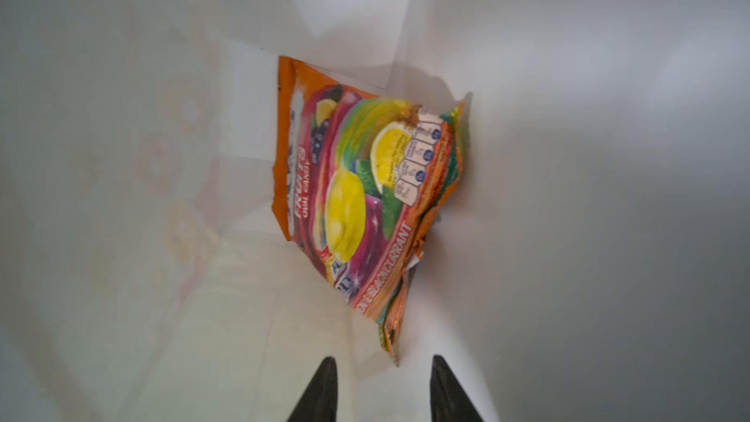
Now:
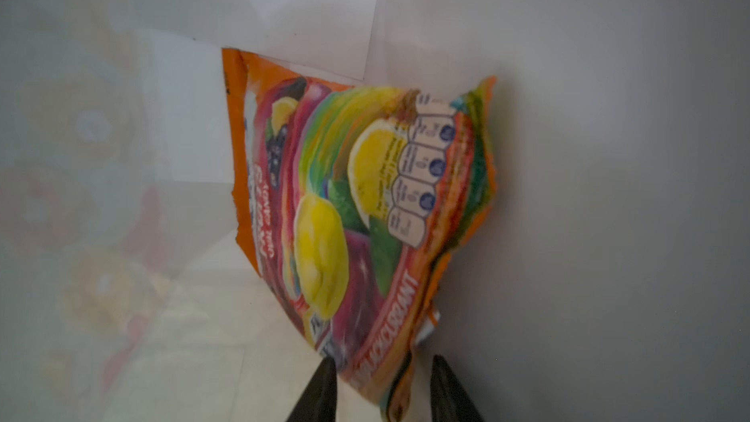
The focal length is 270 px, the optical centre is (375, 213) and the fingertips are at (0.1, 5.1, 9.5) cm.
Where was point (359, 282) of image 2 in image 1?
[371, 232]
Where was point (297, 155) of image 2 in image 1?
[335, 141]
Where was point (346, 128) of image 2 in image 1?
[371, 125]
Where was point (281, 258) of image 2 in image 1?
[313, 217]
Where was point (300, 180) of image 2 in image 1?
[335, 159]
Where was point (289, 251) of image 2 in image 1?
[320, 212]
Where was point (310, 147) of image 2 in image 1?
[344, 136]
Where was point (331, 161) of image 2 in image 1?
[360, 147]
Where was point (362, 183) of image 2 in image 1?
[379, 162]
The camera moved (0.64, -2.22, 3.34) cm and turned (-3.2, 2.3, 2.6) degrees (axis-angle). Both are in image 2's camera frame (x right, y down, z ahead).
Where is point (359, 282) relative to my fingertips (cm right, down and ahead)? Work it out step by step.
Same point in image 1: (371, 232)
Lens distortion: small
With the camera's turn undone = (371, 232) rotated by (3.2, -2.3, -2.6) degrees = (361, 217)
Shift in y = 217 - 282 = -65 px
Pixels from centre = 217 - 213 = 4 px
Depth = (focal length * move down - pixels from centre * move ahead) / shift = (270 * (-2.22) - 4 * 3.34) / (-65) = (-599.4 - 13.36) / (-65) = -612.76 / (-65) = 9.4 cm
Right of the camera = (x - centre x) * depth / focal length = (359 - 375) * 9.4 / 270 = -0.6 cm
Down from the camera = (y - centre y) * depth / focal length = (282 - 213) * 9.4 / 270 = 2.4 cm
Offset = (right, down, depth) - fingertips = (-0.6, 2.4, 9.4) - (0.1, 5.1, 9.5) = (-0.7, -2.7, -0.1) cm
Would the fingertips close on that exact spot? no
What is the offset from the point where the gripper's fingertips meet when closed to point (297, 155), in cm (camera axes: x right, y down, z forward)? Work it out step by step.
Same point in image 1: (335, 141)
Lens distortion: small
With the camera's turn undone = (335, 141) rotated by (3.2, -2.3, -2.6) degrees = (319, 126)
Shift in y = 126 - 155 = -29 px
Pixels from centre = 126 - 213 = -87 px
Depth = (focal length * move down - pixels from centre * move ahead) / shift = (270 * (-2.22) - (-87) * 3.34) / (-29) = (-599.4 - (-290.58)) / (-29) = -308.82 / (-29) = 10.6 cm
Right of the camera: about -3.1 cm
Down from the camera: about -2.1 cm
Offset = (right, down, depth) - fingertips = (-3.1, -2.1, 10.6) - (0.1, 5.1, 9.5) = (-3.2, -7.2, 1.1) cm
Would the fingertips close on that exact spot? no
